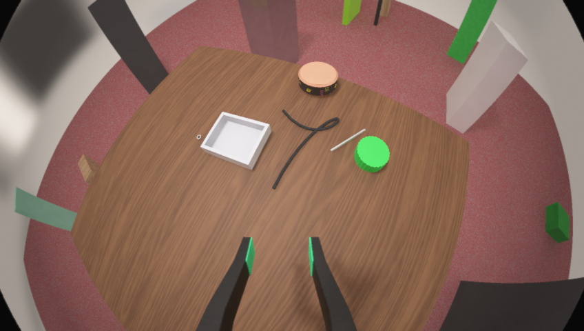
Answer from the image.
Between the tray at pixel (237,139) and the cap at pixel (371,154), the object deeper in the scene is the tray.
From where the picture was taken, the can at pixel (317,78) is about 0.372 meters away.
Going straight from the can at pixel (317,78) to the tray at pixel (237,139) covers 0.201 meters.
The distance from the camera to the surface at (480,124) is 1.371 meters.
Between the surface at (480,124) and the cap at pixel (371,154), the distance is 2.173 meters.
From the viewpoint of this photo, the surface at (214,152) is 0.332 meters away.
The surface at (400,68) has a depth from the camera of 1.683 meters.
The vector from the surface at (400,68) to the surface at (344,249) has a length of 2.101 meters.
